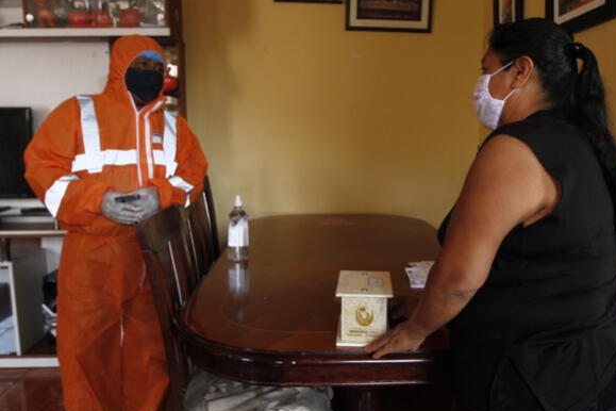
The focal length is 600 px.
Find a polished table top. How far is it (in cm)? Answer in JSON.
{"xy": [305, 290], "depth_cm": 163.8}
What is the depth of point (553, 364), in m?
1.134
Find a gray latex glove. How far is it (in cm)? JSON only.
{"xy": [119, 210], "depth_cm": 192.7}
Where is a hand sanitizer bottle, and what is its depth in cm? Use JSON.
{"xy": [237, 233], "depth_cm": 193.0}
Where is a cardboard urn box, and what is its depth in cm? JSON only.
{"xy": [362, 307], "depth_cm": 128.1}
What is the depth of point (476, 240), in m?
1.101
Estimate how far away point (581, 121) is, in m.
1.183
